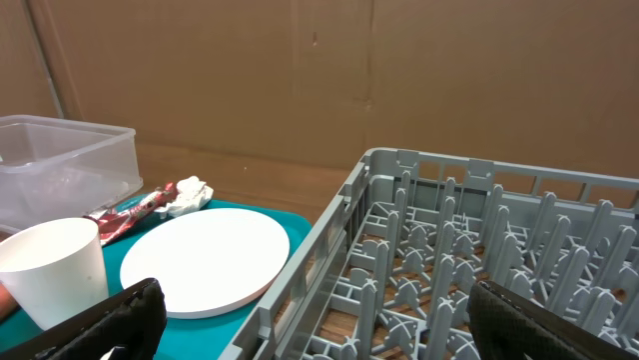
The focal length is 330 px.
How much should the claw move across and up or down to aim at the teal tray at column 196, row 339 in cm?
Left 11.2 cm; down 18.7 cm
Tell the distance of the fingers tips to the red wrapper. Answer in cm.
43.5 cm
Is the separation between the plate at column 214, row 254 and the tool tip below 55 cm? True or false?
True
Tell me how far into the scene the teal tray sits, measured from the camera. Answer in cm.
29.7 cm
